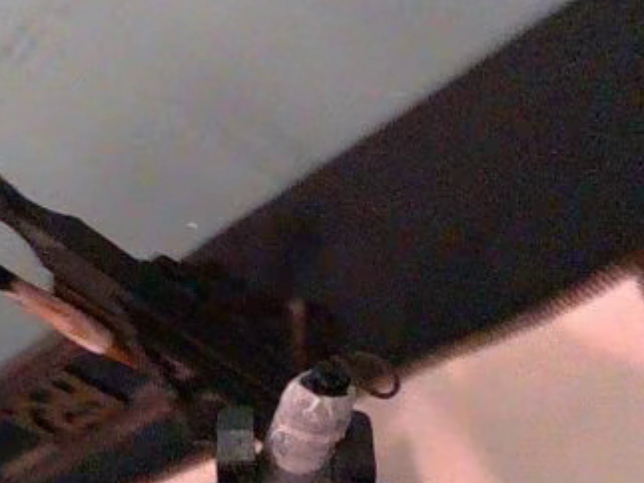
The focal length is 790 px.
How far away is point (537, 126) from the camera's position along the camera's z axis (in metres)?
0.328

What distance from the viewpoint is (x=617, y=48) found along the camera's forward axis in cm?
31.9

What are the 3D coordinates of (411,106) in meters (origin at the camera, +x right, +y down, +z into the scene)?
(0.046, -0.070, 0.405)

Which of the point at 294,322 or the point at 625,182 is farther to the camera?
the point at 294,322

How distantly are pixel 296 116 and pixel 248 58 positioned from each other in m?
0.043

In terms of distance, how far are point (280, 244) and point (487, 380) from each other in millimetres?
169

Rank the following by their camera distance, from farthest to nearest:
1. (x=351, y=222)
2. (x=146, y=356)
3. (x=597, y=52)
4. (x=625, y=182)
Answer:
(x=351, y=222) > (x=597, y=52) > (x=625, y=182) > (x=146, y=356)

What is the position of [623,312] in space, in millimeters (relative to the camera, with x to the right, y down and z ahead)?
(92, 21, 251)

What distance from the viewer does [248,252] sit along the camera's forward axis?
1.428 feet

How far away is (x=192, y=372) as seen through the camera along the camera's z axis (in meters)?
0.266

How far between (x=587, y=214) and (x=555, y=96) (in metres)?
0.066

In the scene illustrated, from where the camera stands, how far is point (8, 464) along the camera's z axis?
1.124 ft

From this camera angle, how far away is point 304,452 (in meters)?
0.152

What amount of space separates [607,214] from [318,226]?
0.156 m

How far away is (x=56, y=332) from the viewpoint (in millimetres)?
279

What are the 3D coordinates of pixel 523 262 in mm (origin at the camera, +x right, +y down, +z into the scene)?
(73, 7, 296)

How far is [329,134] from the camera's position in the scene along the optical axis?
16.55 inches

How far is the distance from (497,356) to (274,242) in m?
0.173

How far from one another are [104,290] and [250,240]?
0.193 meters

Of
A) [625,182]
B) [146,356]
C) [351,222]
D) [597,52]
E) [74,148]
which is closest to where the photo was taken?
[146,356]

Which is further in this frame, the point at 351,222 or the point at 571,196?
the point at 351,222

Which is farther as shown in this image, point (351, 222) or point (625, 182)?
point (351, 222)

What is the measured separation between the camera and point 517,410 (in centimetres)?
25.9
